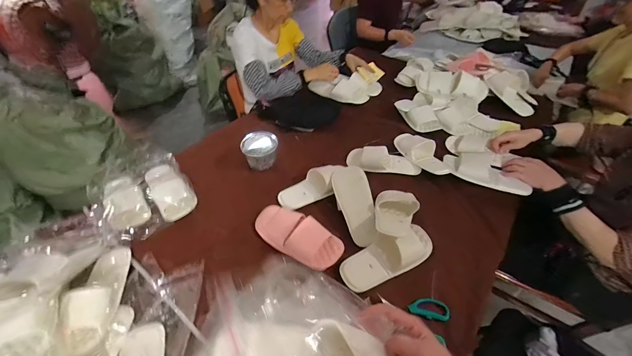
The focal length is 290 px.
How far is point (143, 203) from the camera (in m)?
0.804
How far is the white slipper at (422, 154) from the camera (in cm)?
93.4
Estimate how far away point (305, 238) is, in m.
0.694
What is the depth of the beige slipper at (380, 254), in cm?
68.6
